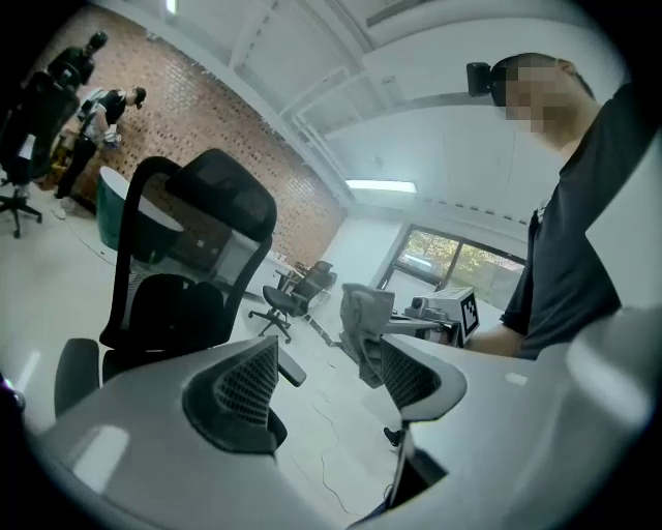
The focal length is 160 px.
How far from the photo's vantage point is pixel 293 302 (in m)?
1.925

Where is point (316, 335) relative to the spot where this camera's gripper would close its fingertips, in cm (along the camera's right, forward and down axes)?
(-28.7, 250.4, 122.6)

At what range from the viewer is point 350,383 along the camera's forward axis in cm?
171.7

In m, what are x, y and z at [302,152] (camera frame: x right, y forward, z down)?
(-0.503, 2.343, -1.918)

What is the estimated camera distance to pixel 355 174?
9.158 feet

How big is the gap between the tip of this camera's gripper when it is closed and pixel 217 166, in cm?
49.5

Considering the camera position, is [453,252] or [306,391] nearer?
[306,391]

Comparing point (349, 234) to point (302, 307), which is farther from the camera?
point (349, 234)

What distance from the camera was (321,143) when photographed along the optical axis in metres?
2.103

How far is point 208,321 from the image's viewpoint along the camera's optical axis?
47.2cm

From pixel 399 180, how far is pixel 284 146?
75.56 inches

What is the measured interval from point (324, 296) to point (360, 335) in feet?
9.482

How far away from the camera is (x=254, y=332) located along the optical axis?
5.606 ft

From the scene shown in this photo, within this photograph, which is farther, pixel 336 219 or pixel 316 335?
pixel 336 219

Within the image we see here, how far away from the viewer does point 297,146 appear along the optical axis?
2.238 m

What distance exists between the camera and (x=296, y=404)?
3.356 ft

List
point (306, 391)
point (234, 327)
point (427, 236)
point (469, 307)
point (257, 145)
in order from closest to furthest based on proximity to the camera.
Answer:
point (469, 307)
point (306, 391)
point (234, 327)
point (257, 145)
point (427, 236)

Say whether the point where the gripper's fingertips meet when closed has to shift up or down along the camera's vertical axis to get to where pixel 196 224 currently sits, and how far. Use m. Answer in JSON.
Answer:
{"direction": "up", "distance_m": 0.171}

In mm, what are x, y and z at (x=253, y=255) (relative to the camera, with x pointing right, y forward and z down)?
(-312, 589, -35)

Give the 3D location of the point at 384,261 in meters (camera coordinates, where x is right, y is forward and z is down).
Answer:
(0.913, 2.641, -0.042)

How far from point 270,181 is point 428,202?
2.724 metres

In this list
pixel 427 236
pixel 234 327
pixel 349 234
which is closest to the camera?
pixel 234 327

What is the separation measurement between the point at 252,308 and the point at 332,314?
1.369 m

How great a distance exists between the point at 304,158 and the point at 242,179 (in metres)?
2.611

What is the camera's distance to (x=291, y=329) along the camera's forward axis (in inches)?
91.04

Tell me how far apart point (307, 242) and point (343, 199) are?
4.079 feet

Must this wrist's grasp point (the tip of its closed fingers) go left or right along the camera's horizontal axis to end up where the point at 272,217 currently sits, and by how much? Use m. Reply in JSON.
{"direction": "left", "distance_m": 0.213}
